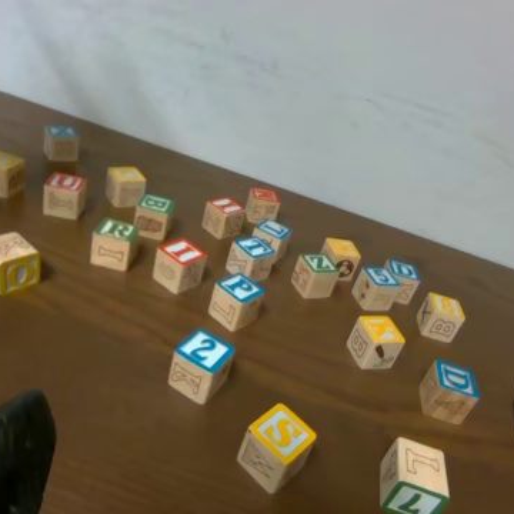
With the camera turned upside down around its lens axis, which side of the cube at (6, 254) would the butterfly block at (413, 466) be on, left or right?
left
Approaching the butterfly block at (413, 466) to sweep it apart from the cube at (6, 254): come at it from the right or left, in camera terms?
left
